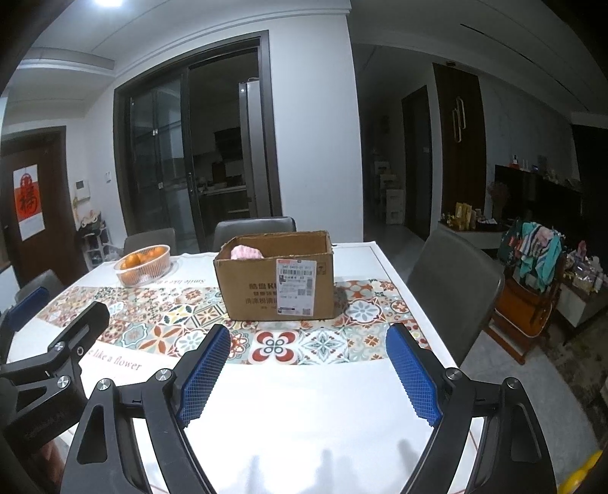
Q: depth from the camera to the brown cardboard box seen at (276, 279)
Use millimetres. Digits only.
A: 437
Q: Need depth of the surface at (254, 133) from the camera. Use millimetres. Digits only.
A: 1573
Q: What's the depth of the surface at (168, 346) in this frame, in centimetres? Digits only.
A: 40.8
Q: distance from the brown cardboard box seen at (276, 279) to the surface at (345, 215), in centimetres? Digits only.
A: 130.8
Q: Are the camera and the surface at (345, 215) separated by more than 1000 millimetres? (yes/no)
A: Yes
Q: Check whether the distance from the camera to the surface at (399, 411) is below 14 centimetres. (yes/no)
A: No
